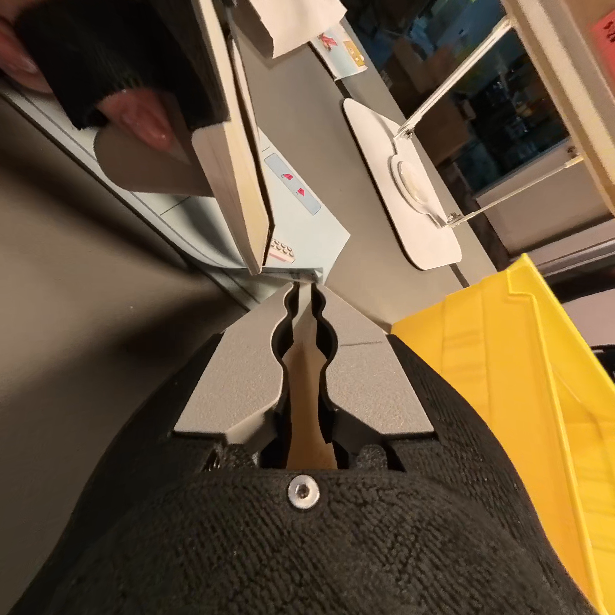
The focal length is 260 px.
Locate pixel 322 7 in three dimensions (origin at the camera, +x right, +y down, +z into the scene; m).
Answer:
(0.019, -0.383, 0.339)

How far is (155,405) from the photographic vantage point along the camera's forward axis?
7.1 centimetres

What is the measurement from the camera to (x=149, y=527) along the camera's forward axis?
4.5 cm

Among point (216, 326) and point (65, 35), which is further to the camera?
point (216, 326)

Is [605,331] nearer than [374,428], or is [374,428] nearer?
[374,428]

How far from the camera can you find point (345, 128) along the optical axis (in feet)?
0.980

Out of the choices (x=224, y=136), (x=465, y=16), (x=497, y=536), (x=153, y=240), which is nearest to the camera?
(x=497, y=536)

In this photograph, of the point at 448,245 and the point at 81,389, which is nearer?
the point at 81,389

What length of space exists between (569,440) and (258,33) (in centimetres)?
47.2

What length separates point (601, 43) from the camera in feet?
0.694

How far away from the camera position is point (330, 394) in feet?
0.242

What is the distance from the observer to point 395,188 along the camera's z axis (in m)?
0.320

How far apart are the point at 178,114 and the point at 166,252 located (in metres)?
0.062

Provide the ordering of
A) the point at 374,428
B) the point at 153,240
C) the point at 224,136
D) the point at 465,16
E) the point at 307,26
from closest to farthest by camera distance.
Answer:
the point at 374,428 < the point at 224,136 < the point at 153,240 < the point at 307,26 < the point at 465,16

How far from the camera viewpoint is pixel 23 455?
85 millimetres

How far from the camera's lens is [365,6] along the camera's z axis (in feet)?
9.377

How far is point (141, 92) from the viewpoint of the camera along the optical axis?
8.8cm

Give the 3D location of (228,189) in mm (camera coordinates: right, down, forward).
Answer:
(-30, -45, 101)

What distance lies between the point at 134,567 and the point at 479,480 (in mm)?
65

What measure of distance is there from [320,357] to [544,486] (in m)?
0.113

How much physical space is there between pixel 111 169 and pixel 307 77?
0.268 meters

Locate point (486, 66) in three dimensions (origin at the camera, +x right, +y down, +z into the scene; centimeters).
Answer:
(204.5, -275.2, 304.9)

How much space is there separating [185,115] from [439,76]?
10.291ft
